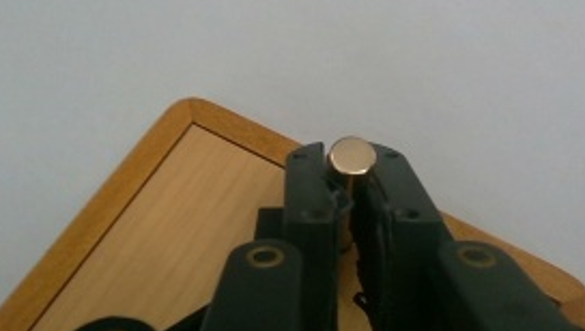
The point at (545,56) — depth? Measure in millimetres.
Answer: About 179mm.
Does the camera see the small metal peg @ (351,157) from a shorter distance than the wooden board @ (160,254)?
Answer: Yes.
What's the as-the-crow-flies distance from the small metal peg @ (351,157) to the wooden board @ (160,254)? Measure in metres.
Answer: About 0.058m.
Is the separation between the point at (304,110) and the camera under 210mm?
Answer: Yes.
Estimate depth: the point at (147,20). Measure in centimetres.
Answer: About 17.7cm.
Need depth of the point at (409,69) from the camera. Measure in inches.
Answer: About 6.8in.
